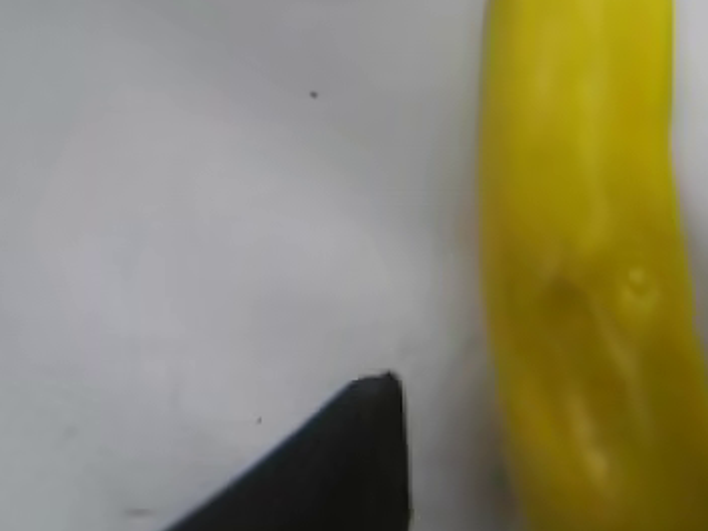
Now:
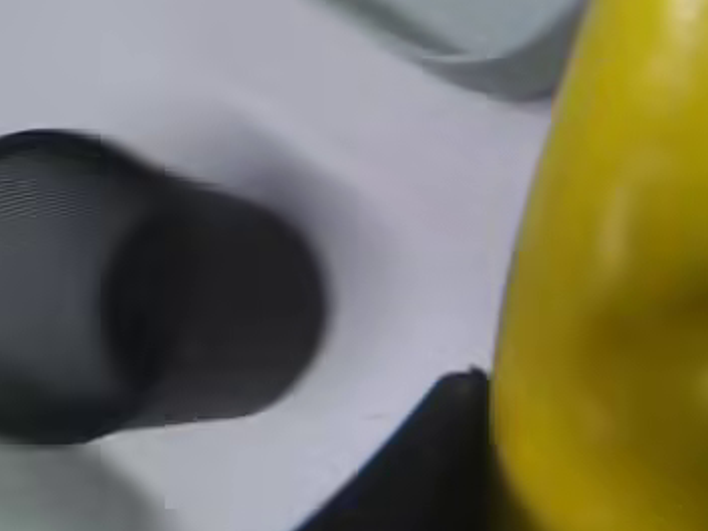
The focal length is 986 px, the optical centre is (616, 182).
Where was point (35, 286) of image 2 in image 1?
out of view
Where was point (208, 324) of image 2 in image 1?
out of view
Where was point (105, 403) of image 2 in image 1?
out of view
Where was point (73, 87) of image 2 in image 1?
out of view
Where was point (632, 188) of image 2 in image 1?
moved
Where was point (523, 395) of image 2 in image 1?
moved
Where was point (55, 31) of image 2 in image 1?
out of view
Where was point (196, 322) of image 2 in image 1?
out of view
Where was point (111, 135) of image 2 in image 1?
out of view
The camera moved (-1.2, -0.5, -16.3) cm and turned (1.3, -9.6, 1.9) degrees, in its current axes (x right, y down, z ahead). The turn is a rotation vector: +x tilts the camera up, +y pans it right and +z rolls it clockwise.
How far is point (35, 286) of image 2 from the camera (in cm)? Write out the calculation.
Match in image 1: out of view, so can't triangulate
Depth by eye ~ 27.2 cm
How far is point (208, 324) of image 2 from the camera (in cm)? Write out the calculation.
Match in image 1: out of view, so can't triangulate
Depth by eye ~ 25.4 cm
